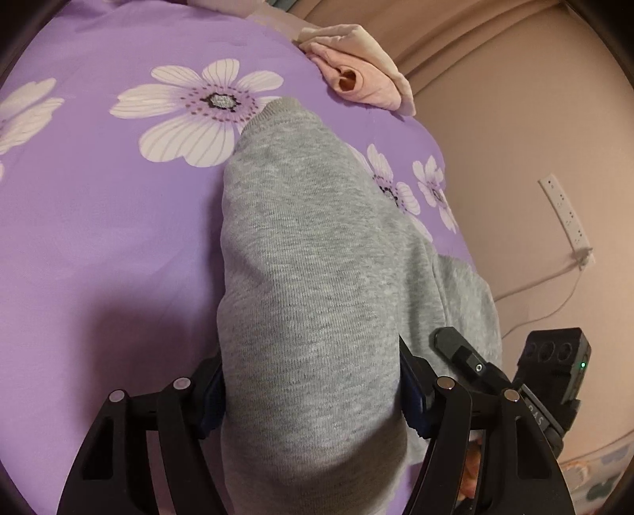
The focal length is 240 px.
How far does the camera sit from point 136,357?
9.9 centimetres

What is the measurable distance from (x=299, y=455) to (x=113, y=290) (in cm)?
12.3

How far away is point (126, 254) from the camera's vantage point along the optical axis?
11.2cm

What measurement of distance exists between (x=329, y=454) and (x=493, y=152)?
124.6 cm

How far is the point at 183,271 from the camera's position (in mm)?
133

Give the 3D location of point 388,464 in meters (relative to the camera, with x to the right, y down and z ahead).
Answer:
(0.030, 0.080, 0.075)

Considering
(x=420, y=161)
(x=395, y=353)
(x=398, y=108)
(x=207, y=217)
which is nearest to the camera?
(x=395, y=353)

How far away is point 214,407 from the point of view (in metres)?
0.075

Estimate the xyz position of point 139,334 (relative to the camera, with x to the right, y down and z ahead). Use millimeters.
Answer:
(-96, 34, 104)

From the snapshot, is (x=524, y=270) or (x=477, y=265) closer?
(x=524, y=270)

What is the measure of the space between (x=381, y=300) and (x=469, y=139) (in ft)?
4.122

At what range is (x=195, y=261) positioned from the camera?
0.461 feet

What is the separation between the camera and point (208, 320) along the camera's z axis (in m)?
0.135

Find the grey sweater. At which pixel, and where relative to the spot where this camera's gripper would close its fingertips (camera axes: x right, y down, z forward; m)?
(312, 285), offset (-0.001, -0.030, -0.041)

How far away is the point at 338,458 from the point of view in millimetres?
69

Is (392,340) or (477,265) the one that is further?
(477,265)

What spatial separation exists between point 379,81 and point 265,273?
47.6 cm

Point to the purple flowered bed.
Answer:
(99, 237)

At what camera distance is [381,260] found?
0.107 m
